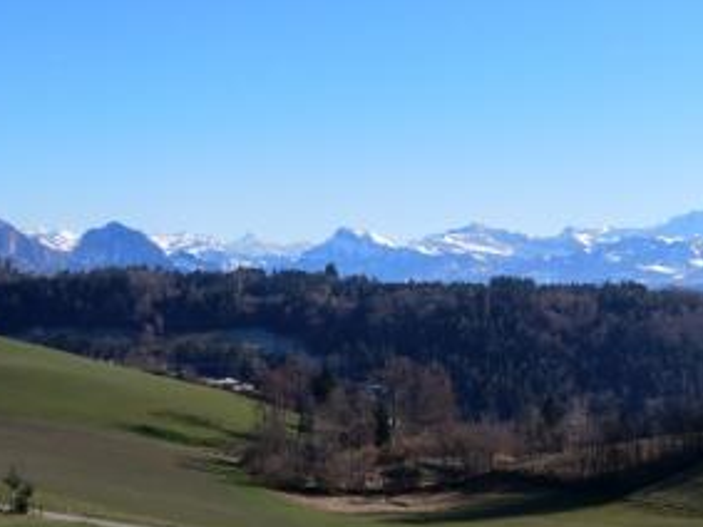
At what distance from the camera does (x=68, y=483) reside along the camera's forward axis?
7282cm

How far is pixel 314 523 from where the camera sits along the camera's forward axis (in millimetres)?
76136

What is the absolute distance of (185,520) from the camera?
209 ft

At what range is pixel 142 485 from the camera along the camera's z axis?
80838 millimetres

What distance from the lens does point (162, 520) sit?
60714mm

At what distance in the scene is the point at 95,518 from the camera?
184 feet

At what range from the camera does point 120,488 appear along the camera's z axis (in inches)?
2994

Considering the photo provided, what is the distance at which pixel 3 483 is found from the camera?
62509 mm
